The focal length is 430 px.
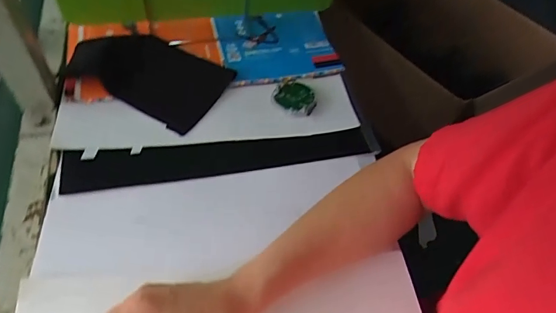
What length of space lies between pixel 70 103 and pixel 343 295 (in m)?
0.406

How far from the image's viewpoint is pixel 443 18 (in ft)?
4.665

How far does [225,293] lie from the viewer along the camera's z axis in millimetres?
356

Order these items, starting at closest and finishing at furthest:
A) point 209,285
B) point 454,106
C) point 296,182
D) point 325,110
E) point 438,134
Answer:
point 209,285 → point 438,134 → point 296,182 → point 325,110 → point 454,106

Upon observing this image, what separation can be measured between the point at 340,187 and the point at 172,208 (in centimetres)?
18.5

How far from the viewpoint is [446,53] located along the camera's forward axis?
4.666ft

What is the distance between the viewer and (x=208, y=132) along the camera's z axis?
1.716 feet

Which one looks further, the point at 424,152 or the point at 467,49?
the point at 467,49

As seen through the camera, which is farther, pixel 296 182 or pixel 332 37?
pixel 332 37

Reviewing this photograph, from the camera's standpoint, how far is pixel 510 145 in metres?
0.321

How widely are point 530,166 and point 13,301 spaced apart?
17.59 inches

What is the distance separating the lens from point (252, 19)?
2.239ft

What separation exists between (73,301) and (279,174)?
244 millimetres

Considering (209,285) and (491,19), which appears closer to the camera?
(209,285)

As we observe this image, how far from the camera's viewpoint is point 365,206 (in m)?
0.422

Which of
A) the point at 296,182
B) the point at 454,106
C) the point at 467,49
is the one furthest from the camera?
the point at 467,49

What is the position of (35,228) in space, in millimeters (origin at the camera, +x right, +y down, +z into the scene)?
(-248, 73, 441)

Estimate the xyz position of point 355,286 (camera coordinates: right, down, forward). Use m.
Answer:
(0.079, 0.132, 0.438)

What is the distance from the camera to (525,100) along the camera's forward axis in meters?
0.333

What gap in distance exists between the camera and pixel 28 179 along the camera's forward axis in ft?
1.568

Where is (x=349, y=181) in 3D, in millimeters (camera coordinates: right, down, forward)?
(75, 26, 450)

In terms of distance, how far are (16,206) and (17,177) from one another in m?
0.036

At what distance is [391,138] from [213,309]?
636mm
